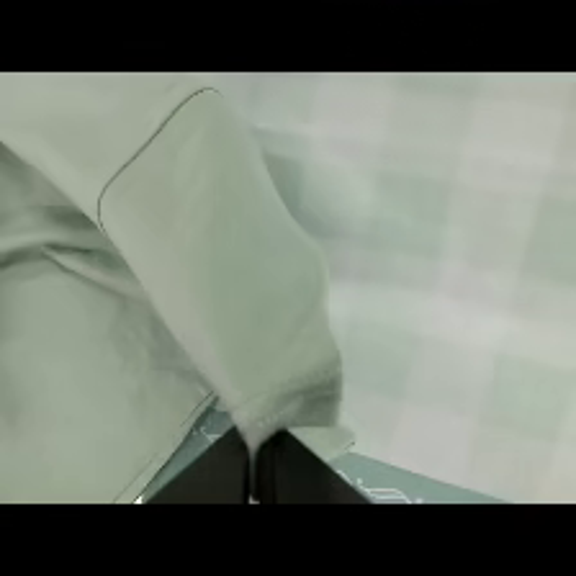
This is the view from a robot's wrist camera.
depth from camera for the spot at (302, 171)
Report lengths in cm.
33.1
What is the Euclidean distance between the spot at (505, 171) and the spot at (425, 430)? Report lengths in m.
0.146
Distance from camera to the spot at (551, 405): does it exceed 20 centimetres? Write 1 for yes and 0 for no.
1
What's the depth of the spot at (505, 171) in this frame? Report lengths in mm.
294
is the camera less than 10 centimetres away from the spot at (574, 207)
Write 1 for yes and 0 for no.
0
